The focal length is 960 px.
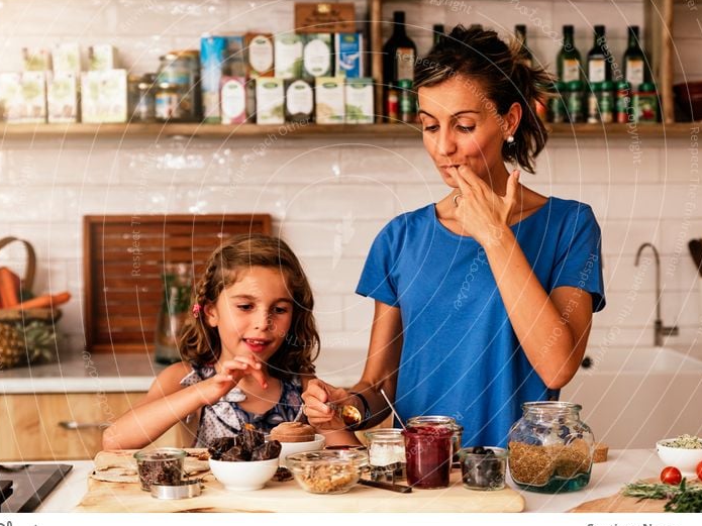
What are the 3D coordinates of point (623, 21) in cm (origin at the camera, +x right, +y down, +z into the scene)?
(61, -54, 216)

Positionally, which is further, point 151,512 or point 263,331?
point 263,331

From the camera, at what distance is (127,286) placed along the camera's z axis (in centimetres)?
212

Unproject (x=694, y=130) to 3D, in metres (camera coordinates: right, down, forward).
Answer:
(0.74, -0.28, 2.07)

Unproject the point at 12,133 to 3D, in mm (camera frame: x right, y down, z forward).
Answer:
(-704, -269, 1997)

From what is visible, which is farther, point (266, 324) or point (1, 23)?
point (1, 23)

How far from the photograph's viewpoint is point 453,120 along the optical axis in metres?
1.20

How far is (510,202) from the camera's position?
43.6 inches

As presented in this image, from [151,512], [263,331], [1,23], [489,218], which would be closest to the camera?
[151,512]

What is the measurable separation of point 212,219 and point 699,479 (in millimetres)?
1330

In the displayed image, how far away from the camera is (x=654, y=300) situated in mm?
2217

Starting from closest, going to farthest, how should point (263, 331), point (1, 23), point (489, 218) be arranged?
1. point (489, 218)
2. point (263, 331)
3. point (1, 23)

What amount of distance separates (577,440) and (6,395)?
1.18 metres

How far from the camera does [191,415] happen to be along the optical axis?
54.1 inches

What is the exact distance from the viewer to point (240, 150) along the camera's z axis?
7.05 feet

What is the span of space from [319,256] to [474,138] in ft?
3.20

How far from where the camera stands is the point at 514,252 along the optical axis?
111cm

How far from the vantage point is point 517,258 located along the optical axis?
1.11 m

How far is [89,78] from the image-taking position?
2003mm

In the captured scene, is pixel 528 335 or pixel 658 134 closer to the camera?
pixel 528 335

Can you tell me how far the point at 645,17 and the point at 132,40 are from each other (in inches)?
44.7

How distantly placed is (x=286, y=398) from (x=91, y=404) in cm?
58

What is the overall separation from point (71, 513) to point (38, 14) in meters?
1.34
